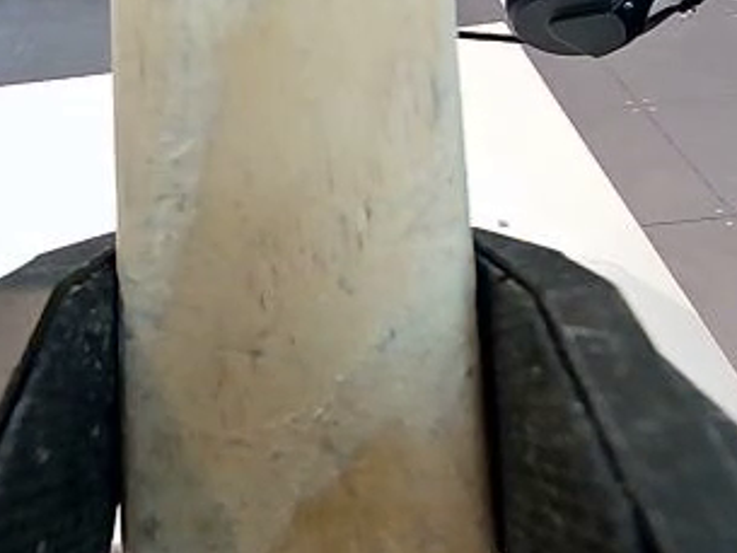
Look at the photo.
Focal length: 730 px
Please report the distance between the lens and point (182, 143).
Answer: 2.9 inches
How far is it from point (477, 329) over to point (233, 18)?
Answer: 1.7 inches
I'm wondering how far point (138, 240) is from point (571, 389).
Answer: 1.8 inches
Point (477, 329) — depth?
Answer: 3.1 inches
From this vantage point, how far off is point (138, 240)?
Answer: 3.0 inches
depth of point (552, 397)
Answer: 2.6 inches
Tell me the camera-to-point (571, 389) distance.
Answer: 2.6 inches
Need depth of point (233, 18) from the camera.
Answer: 2.9 inches
